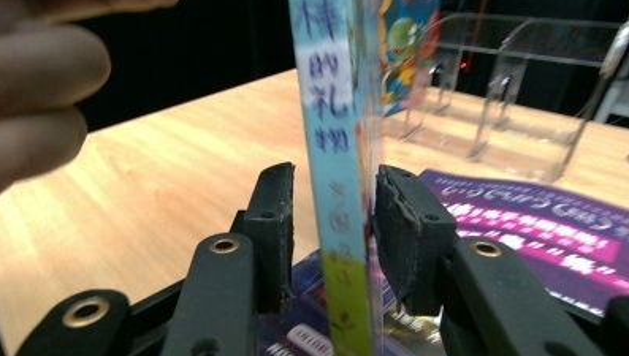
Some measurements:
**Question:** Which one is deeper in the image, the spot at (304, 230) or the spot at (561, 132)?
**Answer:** the spot at (561, 132)

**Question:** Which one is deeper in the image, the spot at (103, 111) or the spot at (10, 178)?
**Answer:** the spot at (103, 111)

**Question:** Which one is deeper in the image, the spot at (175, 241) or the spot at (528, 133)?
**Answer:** the spot at (528, 133)

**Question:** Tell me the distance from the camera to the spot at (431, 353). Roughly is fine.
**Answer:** 15 cm

